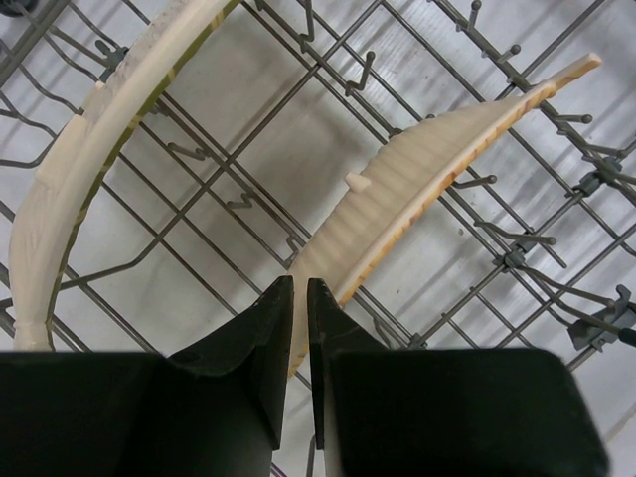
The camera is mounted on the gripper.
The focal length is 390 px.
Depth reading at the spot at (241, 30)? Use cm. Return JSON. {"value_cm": 30.4}
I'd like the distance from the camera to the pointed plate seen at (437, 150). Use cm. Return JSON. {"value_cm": 15.7}
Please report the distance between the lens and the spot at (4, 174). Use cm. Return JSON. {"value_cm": 33.3}
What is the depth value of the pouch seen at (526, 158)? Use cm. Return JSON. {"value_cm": null}
